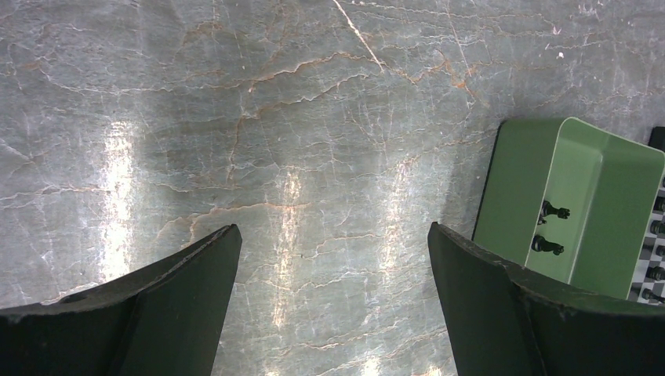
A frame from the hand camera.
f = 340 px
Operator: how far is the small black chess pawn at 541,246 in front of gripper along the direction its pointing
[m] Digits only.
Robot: 0.100
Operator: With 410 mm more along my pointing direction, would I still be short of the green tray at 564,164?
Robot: No.
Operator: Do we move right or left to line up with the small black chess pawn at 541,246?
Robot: right
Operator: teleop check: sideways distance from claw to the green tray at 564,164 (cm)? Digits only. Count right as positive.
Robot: 25.0
